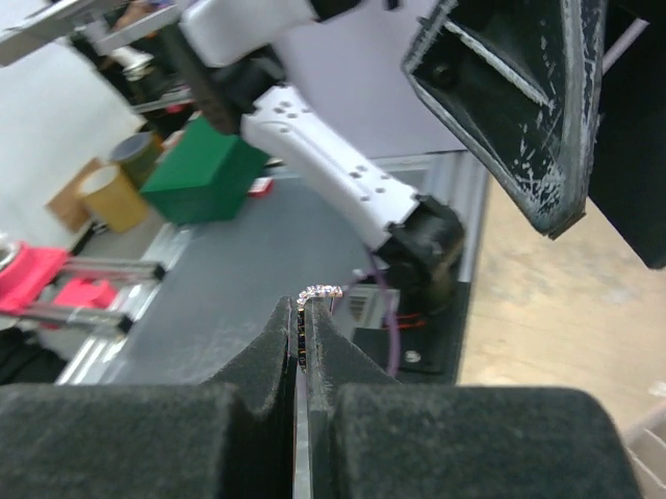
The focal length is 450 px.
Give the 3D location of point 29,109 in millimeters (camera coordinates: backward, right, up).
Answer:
(-2350, -1647, 760)

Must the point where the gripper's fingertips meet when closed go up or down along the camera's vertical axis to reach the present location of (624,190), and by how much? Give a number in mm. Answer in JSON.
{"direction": "up", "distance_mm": 38}

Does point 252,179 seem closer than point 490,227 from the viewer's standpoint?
No

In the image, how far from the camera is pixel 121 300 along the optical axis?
0.774 metres

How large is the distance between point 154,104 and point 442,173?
1.151 meters

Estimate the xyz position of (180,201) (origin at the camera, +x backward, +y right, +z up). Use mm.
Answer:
(-807, -278, 88)

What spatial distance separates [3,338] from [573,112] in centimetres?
103.8

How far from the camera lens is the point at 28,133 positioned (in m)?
2.342

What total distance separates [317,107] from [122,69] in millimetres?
1123

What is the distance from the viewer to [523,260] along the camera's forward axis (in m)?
0.572

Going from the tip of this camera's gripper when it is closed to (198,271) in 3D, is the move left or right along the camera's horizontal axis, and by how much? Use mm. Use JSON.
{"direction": "left", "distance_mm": 220}

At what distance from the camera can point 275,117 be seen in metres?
0.463

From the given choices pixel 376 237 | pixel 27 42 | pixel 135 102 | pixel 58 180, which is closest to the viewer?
pixel 376 237

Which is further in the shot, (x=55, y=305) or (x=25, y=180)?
(x=25, y=180)

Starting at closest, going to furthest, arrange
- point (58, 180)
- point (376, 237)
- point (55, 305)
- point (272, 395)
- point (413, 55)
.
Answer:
point (272, 395), point (413, 55), point (376, 237), point (55, 305), point (58, 180)

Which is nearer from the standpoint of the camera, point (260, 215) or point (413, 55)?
point (413, 55)

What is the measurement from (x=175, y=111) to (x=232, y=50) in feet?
4.345

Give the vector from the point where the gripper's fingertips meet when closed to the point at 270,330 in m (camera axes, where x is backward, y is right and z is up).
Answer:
(0.040, -0.005, -0.002)

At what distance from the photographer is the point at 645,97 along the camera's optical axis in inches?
6.25

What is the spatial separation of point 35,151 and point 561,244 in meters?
2.683

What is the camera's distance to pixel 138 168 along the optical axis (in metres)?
2.566

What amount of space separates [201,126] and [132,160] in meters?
1.888

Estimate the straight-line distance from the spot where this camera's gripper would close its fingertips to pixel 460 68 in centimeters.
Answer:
9.7

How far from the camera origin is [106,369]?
673 millimetres

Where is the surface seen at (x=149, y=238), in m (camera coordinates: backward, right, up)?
(-2.463, -1.026, 0.061)

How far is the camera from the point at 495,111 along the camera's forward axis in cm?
14.5

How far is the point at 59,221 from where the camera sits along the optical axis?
2490mm
